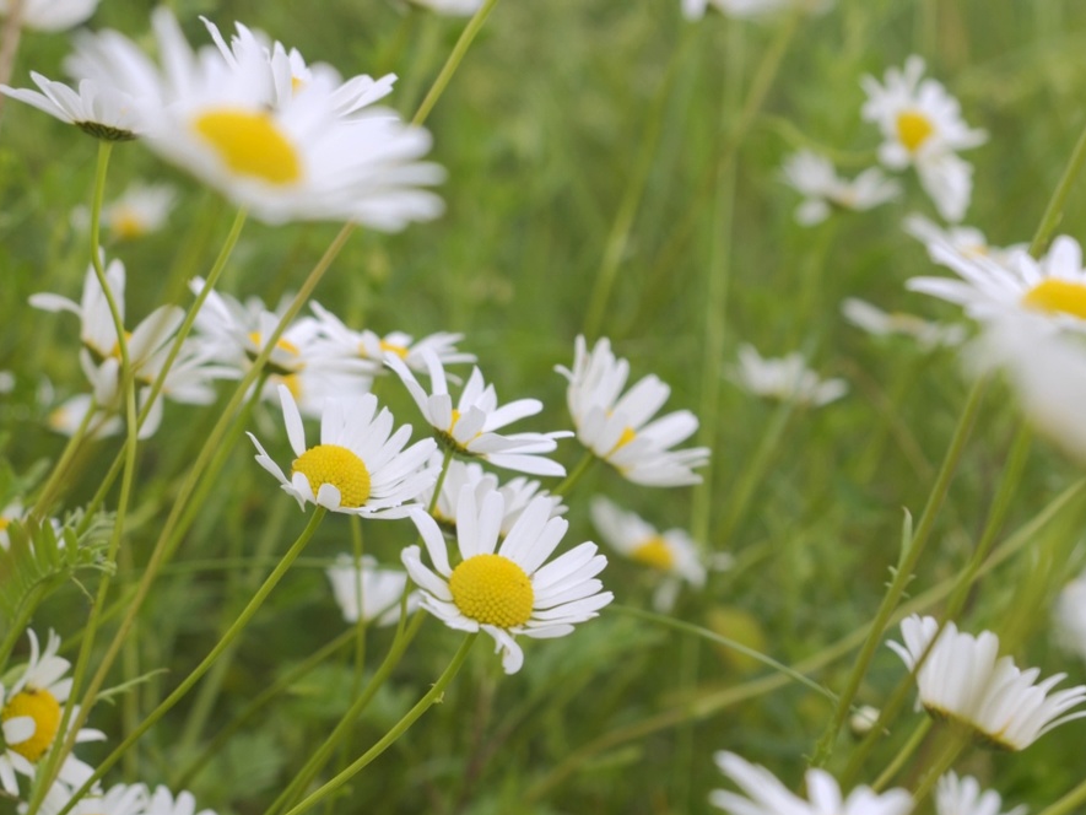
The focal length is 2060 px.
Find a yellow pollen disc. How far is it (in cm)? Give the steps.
Pixel: (249, 145)
Endpoints: (199, 115), (301, 174)
Size in pixels = √((301 - 199)² + (174 - 115)²) = 118 px
True size ≈ 1.4 cm
Distance = focal length · true size / size in pixels = 2060 · 1.4 / 118 = 24.4 cm
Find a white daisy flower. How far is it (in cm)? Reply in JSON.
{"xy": [1062, 292], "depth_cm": 32.6}
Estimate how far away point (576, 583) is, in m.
0.309
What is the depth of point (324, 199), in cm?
24.3
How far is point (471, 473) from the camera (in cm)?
32.4
